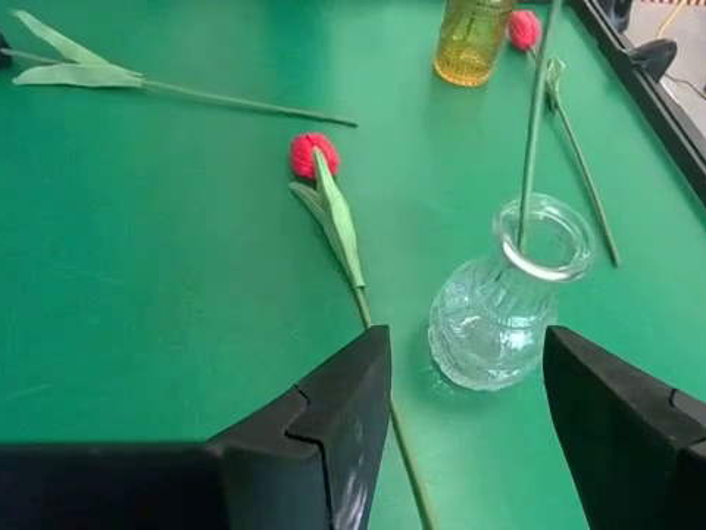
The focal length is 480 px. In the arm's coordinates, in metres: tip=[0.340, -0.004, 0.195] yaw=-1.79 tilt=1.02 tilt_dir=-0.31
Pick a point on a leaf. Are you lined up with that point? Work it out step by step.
Leaf: pixel (91, 75)
Spot straight below the gripper: (390, 512)
Offset right in the image ≈ -0.269 m
Offset up in the image ≈ 0.315 m
Image right, in the arm's axes = (cos(yaw), sin(yaw)) = (cos(-1.79), sin(-1.79)) = (-0.217, -0.976)
Image up, in the arm's axes = (-sin(yaw), cos(yaw)) = (0.976, -0.217)
Move = offset right · image right + offset up · image up = -0.269 · (-0.217, -0.976) + 0.315 · (0.976, -0.217) = (0.366, 0.194) m
Target = tip + move = (0.340, -0.004) + (0.366, 0.194) = (0.706, 0.190) m
Distance to move = √(0.366² + 0.194²) = 0.414 m
Lined up (within 0.02 m)? 0.414 ≥ 0.02, so no
